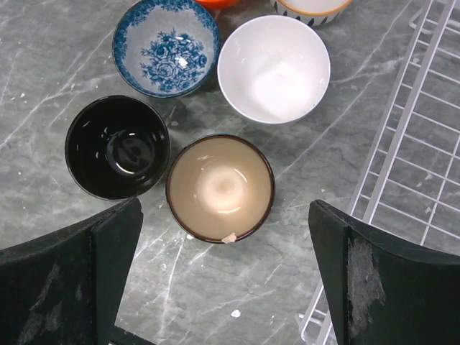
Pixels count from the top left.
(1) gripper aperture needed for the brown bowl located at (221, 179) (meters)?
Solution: roughly 0.11 m
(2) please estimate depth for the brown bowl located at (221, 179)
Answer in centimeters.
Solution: roughly 35 cm
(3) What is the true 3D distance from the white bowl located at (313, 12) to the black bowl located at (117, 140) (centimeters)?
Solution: roughly 27 cm
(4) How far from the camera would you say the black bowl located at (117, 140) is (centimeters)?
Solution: roughly 34 cm
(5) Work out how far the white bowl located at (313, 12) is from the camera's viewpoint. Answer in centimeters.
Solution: roughly 32 cm
